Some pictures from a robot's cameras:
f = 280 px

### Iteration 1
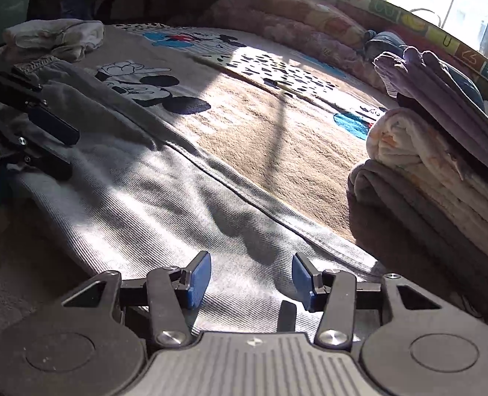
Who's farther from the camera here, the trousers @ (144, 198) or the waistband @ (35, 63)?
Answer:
the waistband

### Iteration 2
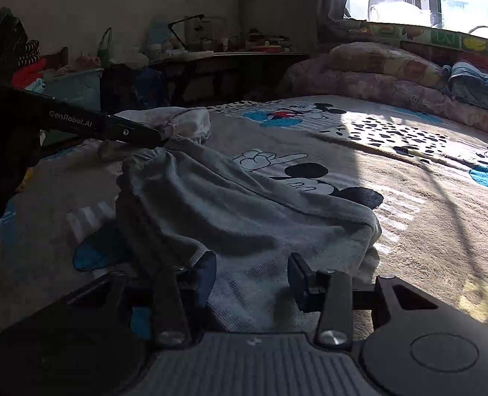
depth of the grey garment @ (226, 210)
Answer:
about 0.207 meters
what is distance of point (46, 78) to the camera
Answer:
about 0.939 meters
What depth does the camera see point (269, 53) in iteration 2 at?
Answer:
about 1.472 meters
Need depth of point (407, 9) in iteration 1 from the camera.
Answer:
about 0.991 meters
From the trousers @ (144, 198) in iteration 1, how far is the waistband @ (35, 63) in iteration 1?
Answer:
about 0.270 meters
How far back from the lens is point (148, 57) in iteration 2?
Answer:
about 1.363 meters
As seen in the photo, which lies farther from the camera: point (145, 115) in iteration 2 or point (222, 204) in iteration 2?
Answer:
point (145, 115) in iteration 2
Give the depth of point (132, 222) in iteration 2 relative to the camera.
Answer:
about 0.208 meters
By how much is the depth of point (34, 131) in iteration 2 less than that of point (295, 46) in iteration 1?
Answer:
0.836 meters
